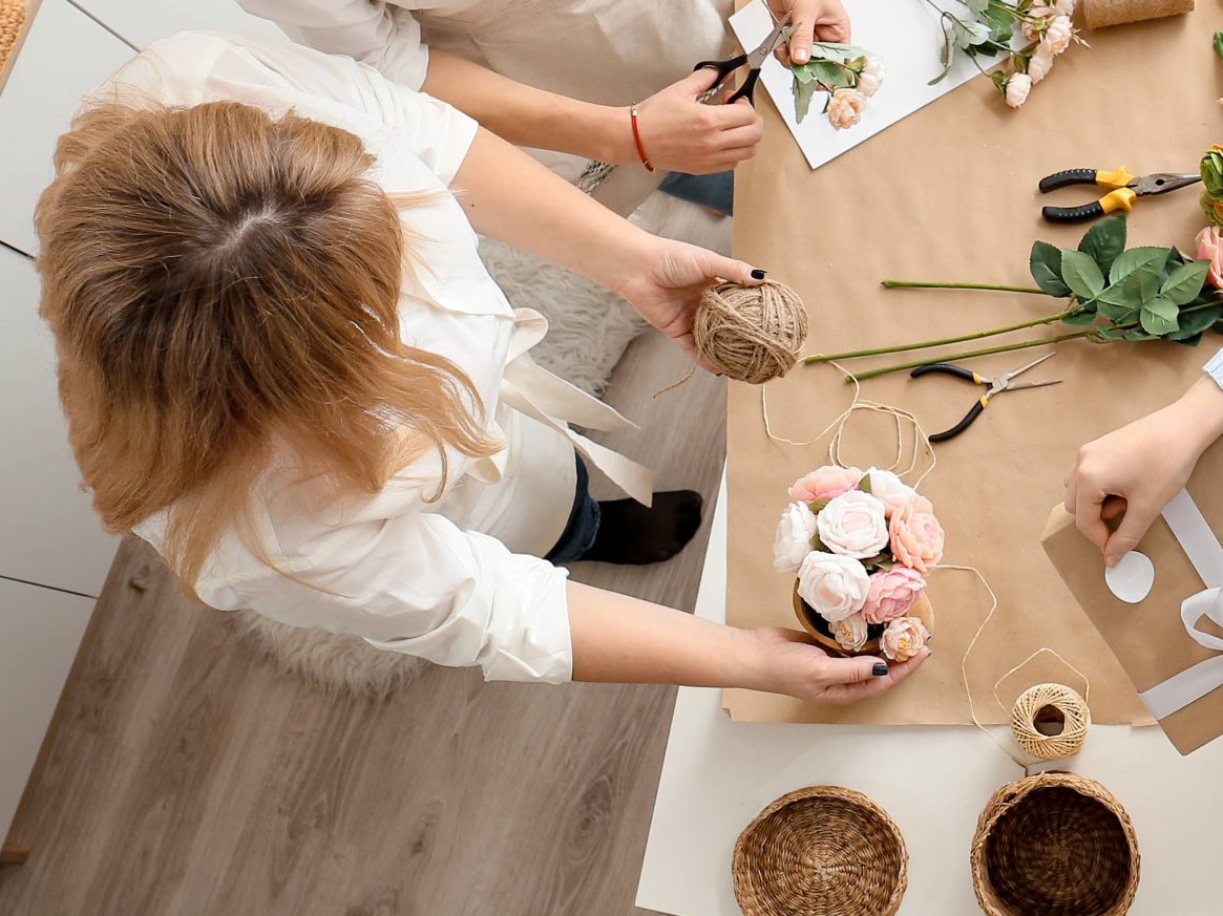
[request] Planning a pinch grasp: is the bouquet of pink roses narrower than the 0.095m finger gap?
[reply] No.
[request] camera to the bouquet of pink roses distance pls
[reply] ~1.37m.
